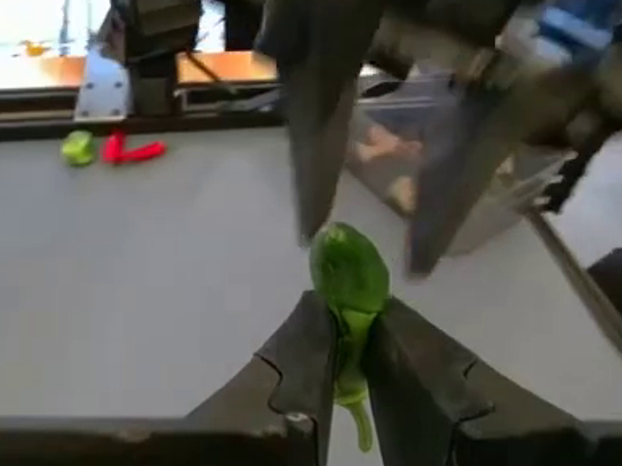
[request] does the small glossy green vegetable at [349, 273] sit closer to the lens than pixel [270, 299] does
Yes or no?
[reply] yes
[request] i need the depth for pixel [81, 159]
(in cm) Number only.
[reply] 50.1
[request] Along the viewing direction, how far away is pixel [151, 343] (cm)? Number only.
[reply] 38.8
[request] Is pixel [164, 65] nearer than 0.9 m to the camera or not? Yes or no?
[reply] yes
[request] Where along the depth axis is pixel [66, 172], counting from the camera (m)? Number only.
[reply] 0.501
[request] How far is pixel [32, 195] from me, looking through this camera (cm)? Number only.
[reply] 47.6
